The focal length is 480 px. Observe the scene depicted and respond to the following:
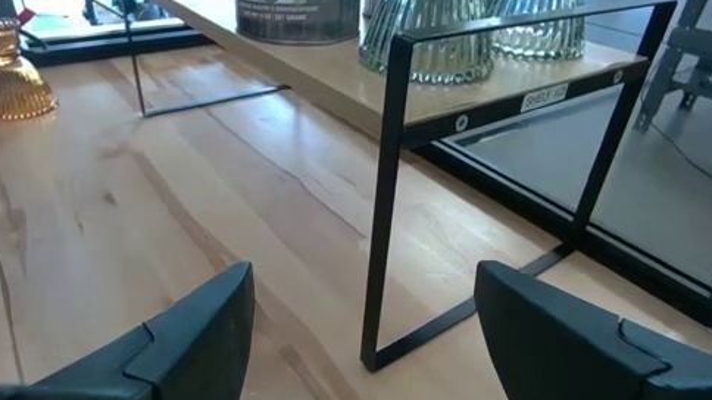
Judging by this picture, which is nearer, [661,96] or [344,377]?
[344,377]

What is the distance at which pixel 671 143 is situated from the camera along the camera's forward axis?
251.4 centimetres

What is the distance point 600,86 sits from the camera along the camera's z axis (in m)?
0.269

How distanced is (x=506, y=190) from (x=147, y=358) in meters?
0.387

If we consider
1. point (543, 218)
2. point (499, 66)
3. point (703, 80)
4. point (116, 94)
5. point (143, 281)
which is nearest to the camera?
point (499, 66)

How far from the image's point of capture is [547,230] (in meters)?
0.389

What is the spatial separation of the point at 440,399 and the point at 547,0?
8.67 inches

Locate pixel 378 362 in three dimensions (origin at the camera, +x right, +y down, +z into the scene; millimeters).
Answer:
(13, 91, 268)

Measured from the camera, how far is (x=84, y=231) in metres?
0.345

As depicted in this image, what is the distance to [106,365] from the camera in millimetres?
60

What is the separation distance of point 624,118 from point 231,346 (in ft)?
1.006

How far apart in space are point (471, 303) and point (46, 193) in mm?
346

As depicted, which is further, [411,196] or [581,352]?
[411,196]

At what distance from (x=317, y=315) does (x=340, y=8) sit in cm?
18.1

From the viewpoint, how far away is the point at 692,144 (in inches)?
98.22

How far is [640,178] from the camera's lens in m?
2.184

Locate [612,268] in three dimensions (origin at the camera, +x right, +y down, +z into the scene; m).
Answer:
(0.188, 0.050, 0.359)

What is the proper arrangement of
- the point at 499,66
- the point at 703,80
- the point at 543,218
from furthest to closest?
the point at 703,80
the point at 543,218
the point at 499,66

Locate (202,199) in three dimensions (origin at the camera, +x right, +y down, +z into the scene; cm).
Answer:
(-12.8, 0.0, 39.2)

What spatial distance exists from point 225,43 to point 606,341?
26.9 centimetres

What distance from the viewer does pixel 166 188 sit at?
1.316 feet

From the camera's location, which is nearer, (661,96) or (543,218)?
(543,218)

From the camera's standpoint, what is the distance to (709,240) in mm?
1827
